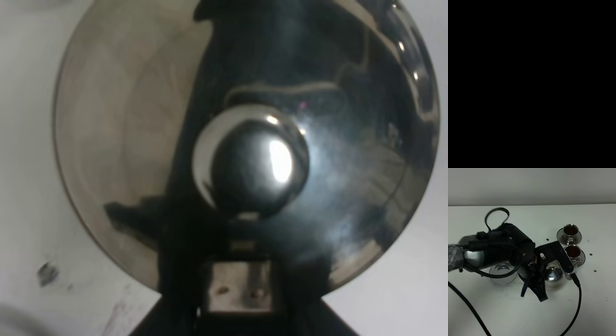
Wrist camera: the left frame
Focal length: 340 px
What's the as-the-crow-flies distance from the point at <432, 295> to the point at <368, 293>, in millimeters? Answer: The distance is about 29 millimeters.
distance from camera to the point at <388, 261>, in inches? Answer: Close to 6.7 inches.
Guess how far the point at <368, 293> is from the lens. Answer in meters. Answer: It's 0.173 meters away.
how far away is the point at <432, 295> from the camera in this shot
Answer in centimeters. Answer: 16.8 centimeters, roughly.
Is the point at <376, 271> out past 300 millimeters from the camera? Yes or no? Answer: no
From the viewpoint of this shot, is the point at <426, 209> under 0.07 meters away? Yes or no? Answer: no
